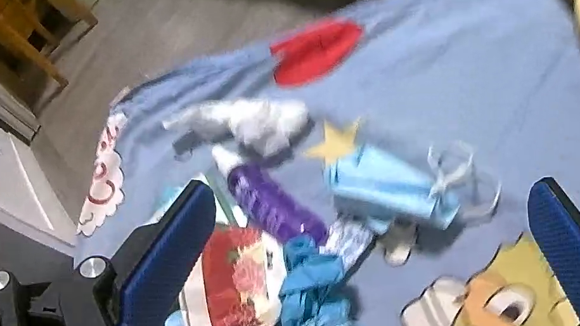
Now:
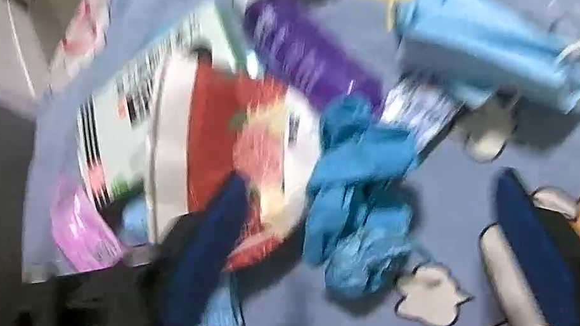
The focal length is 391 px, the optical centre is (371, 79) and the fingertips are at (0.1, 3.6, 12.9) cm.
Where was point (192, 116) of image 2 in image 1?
[203, 257]
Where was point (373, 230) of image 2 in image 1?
[322, 315]
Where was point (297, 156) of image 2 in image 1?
[274, 276]
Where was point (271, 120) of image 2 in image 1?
[254, 255]
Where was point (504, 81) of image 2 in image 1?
[396, 215]
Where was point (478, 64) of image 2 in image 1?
[376, 207]
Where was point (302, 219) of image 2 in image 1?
[279, 314]
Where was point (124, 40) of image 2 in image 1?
[139, 196]
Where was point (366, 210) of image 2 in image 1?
[317, 304]
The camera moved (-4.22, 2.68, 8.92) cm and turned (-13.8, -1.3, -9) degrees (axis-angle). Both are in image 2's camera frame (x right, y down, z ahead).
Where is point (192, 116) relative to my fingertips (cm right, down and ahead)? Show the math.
Same point in image 1: (203, 257)
Lens distortion: too large to triangulate
Depth by eye ≈ 15.2 cm
Right of the camera ≈ -7.6 cm
Down from the camera ≈ 1.6 cm
Offset = (right, down, depth) - fingertips = (-7.6, 1.6, 15.2) - (0.1, 3.6, 12.9) = (-7.7, -2.0, 2.3) cm
Between the fingers? no
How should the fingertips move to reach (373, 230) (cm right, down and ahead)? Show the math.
Same point in image 1: (322, 315)
Lens distortion: too large to triangulate
Depth by eye ≈ 13.4 cm
Right of the camera ≈ 0.1 cm
Down from the camera ≈ 5.5 cm
Offset = (right, down, depth) - fingertips = (0.1, 5.5, 13.4) - (0.1, 3.6, 12.9) = (0.0, 1.9, 0.5) cm
Between the fingers? no
